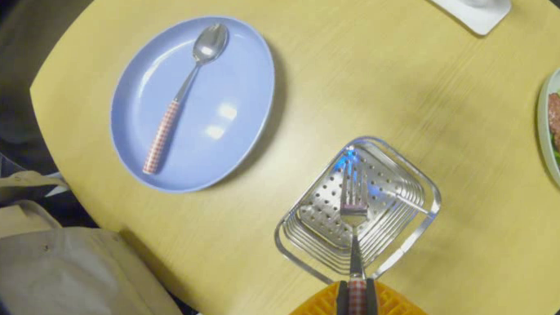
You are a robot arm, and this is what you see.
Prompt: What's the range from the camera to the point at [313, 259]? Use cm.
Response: Approx. 26.6 centimeters.

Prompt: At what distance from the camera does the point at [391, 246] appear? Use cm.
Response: Approx. 24.8 centimeters.

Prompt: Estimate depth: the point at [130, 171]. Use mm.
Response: Approx. 277 millimeters.

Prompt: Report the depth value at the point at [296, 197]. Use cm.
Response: Approx. 27.1 centimeters.

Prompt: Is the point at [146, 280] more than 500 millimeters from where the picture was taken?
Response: No.

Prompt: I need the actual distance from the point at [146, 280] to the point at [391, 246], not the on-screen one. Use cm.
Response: Approx. 30.0 centimeters.

